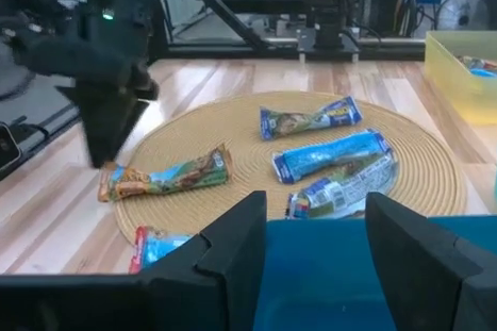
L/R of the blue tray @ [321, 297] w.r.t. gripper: right
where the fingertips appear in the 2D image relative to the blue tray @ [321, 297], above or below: above
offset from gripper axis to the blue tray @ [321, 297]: 1.4 centimeters right and 12.7 centimeters down
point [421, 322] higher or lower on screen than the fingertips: lower
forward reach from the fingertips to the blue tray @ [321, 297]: 8.8 centimeters
